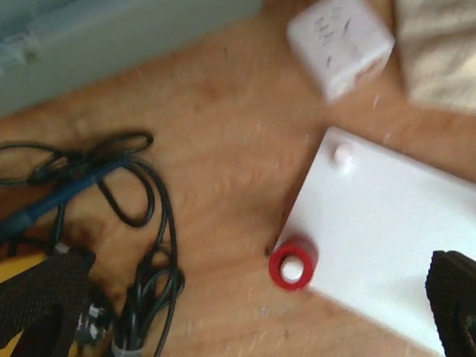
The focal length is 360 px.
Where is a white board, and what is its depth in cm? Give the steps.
Location: (376, 217)
Edges: (369, 318), (436, 169)
Size in pixels = √((436 - 369)² + (318 - 169)²) = 163 px
Actual size ≈ 12.2 cm
Depth = focal length × actual size / size in pixels = 360 × 12.2 / 163 = 26.9 cm
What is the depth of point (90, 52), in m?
0.28
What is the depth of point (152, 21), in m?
0.27
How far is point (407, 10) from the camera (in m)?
0.28
